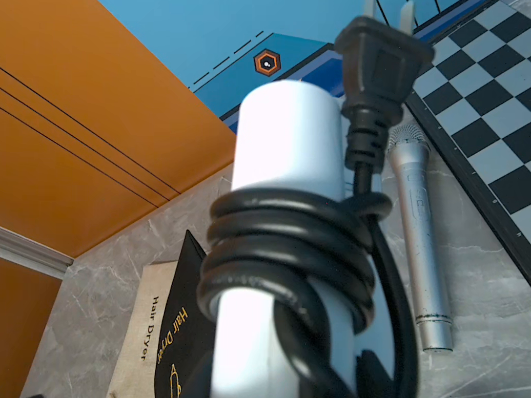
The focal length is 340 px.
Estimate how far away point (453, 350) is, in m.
0.310
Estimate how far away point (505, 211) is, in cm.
30.9
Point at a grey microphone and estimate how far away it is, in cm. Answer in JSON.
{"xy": [409, 149], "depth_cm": 39.4}
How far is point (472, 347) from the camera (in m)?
0.304
